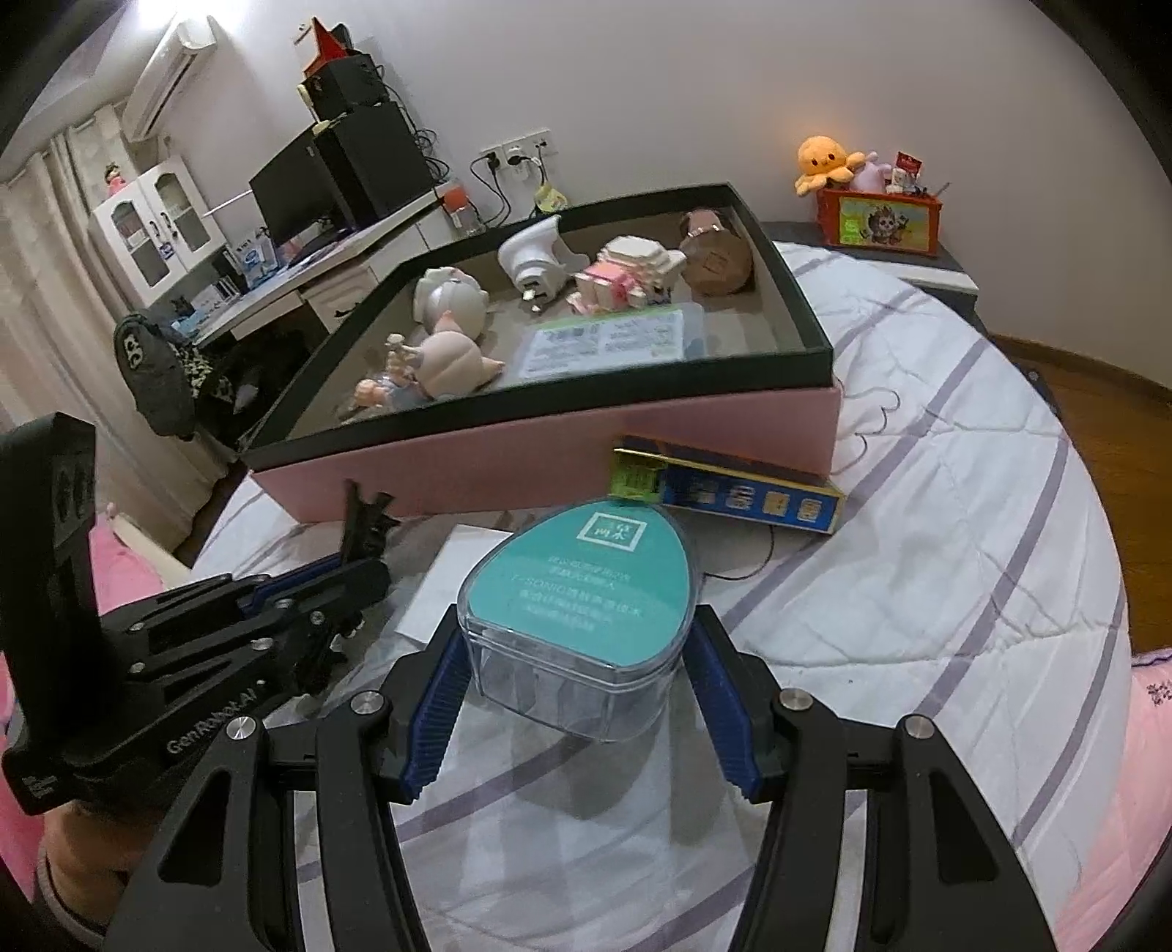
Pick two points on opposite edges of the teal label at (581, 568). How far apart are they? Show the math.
Real size ~ 4.9 cm
Edges: (504, 543), (690, 605)
Size in pixels = sqrt((690 - 504)**2 + (605 - 543)**2) = 196 px
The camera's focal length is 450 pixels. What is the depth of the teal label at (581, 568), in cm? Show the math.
Distance = focal length * real size / size in pixels = 450 * 4.9 / 196 = 11.2 cm
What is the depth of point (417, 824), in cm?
11.4
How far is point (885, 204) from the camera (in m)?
0.715
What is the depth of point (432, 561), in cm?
18.6
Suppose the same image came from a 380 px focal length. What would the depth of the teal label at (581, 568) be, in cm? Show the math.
Distance = focal length * real size / size in pixels = 380 * 4.9 / 196 = 9.5 cm
